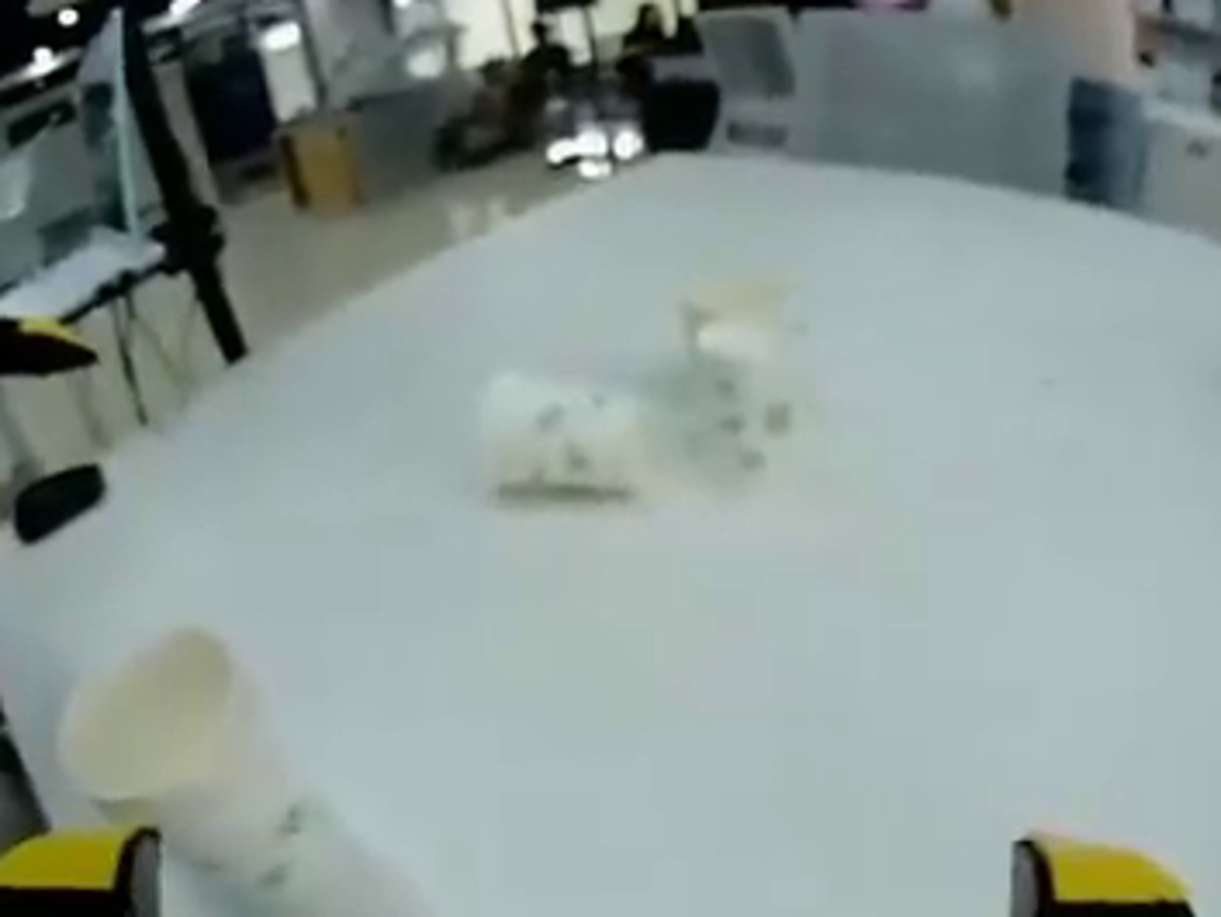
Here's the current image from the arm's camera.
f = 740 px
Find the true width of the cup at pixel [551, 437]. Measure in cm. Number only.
5.8

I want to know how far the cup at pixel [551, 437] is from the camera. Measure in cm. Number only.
38.8

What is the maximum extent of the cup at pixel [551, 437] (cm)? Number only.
9.2

